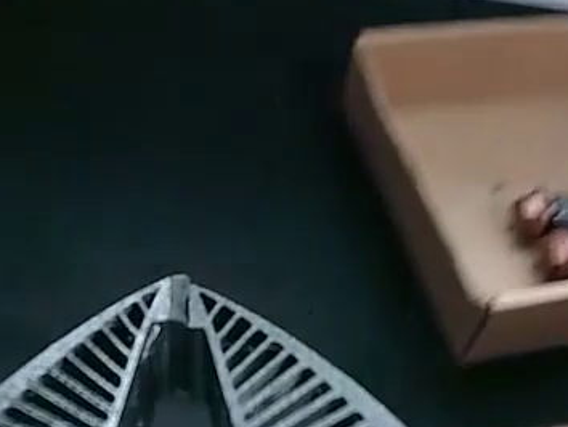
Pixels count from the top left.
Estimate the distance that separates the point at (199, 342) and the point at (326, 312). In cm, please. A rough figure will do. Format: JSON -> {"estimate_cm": 25}
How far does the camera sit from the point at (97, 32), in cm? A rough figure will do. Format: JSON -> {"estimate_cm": 51}
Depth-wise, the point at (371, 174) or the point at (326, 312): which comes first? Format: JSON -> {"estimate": "point at (326, 312)"}
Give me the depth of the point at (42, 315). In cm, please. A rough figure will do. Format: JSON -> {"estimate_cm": 33}
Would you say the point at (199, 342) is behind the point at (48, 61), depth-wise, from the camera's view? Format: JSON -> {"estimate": false}
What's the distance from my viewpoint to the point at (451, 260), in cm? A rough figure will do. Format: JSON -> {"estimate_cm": 35}
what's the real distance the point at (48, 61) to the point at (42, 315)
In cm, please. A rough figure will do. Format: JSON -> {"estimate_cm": 21}
